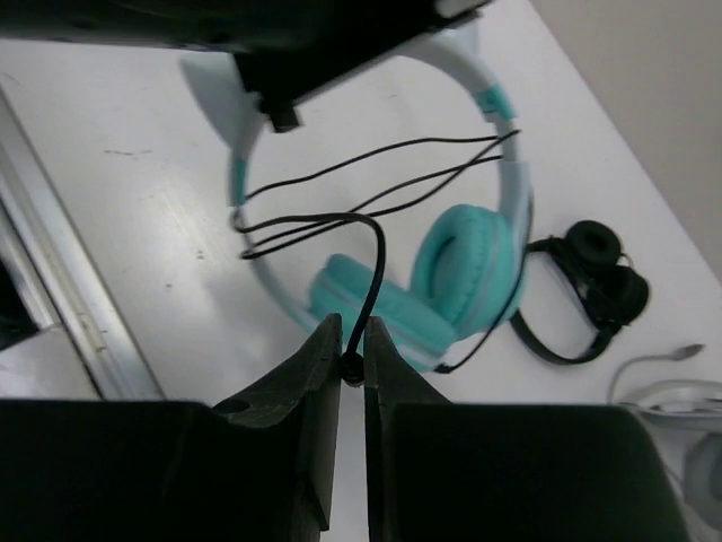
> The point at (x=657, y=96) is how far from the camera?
Roughly 23.2 inches.
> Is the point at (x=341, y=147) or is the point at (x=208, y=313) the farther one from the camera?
The point at (x=341, y=147).
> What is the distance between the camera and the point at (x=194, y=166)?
Roughly 17.4 inches.
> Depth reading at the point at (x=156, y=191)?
Roughly 16.7 inches.
